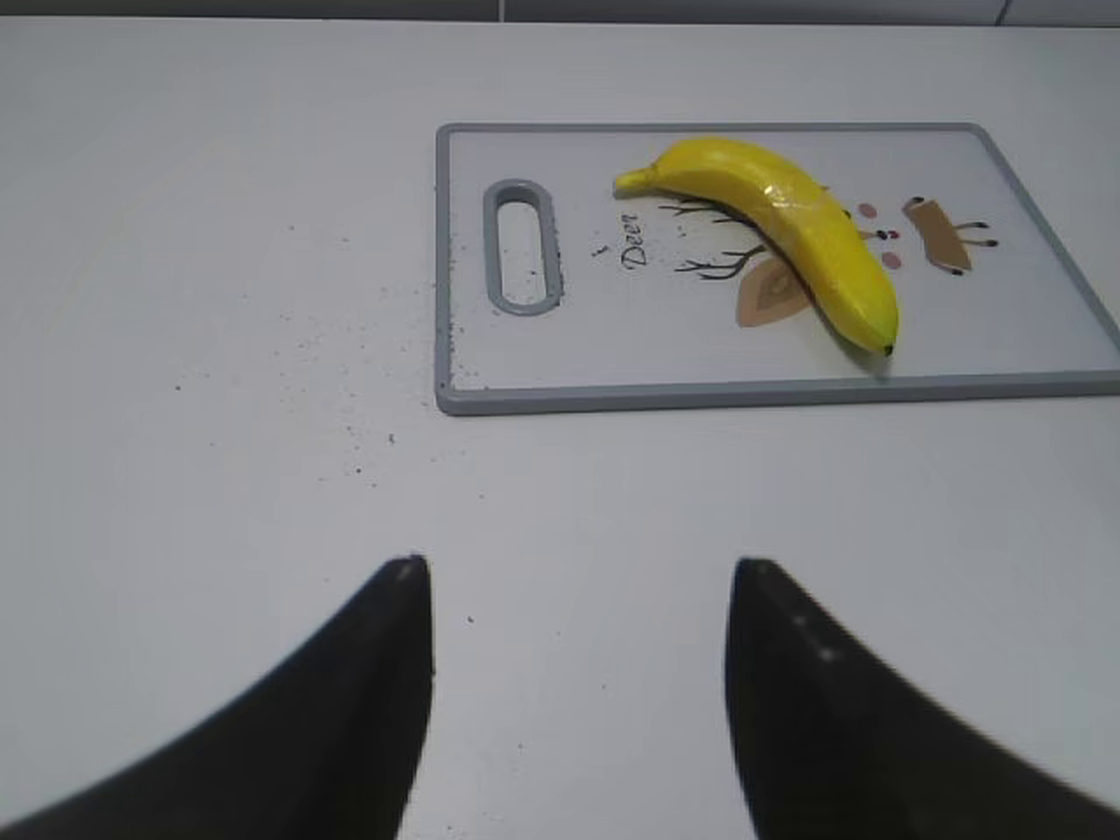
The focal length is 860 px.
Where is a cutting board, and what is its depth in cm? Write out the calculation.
Pixel: (1050, 263)
Opposite edges: (438, 269), (1078, 269)
Size in pixels = 1078 - 438 = 640 px
Physical size: about 35.4 cm
Distance from the camera = focal length * physical size / size in pixels = 860 * 35.4 / 640 = 47.6 cm
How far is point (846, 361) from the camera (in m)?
0.431
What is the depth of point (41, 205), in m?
0.496
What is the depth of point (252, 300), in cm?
45.4
